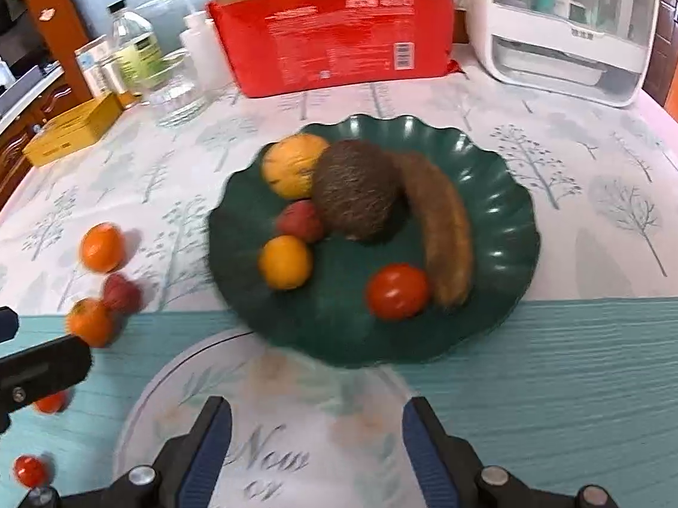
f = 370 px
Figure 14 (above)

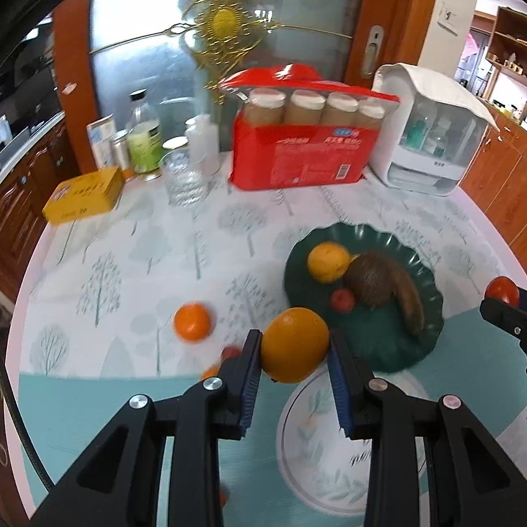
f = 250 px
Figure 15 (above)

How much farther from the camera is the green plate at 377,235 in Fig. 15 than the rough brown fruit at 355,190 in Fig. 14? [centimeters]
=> 17.4
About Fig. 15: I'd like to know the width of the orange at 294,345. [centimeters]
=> 3.6
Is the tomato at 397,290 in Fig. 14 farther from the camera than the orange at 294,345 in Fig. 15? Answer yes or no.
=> Yes
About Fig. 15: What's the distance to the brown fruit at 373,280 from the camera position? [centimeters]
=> 29.7
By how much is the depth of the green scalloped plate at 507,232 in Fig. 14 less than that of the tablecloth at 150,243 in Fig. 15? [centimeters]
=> 12.9
